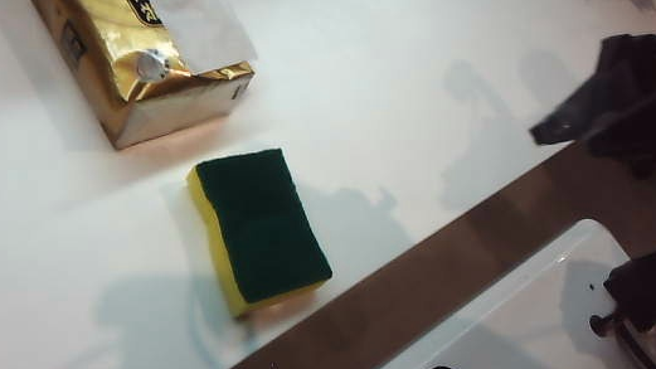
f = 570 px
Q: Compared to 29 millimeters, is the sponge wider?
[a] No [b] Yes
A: b
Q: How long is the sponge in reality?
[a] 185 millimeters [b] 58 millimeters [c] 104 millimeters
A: c
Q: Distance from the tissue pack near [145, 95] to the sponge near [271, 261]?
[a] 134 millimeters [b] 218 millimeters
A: a
